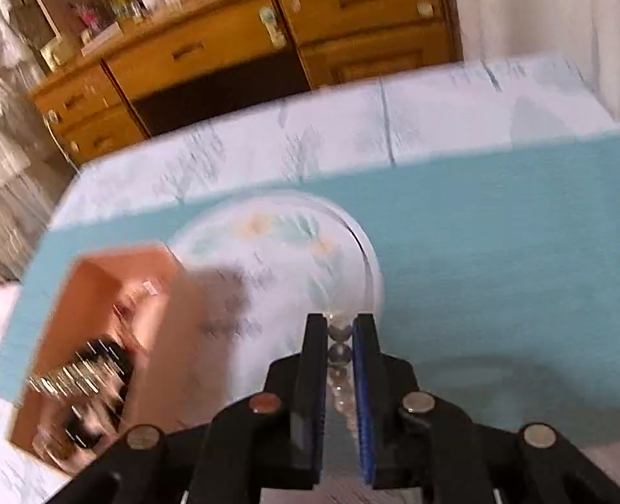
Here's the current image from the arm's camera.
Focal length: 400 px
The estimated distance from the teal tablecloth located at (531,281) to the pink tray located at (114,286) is 32.9 centimeters.
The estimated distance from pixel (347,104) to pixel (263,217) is 15.7 centimeters.
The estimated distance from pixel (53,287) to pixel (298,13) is 69.6 centimeters.
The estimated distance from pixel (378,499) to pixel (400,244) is 16.2 centimeters.
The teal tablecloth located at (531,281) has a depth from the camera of 21.2 centimeters.
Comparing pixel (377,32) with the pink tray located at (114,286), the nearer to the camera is the pink tray located at (114,286).
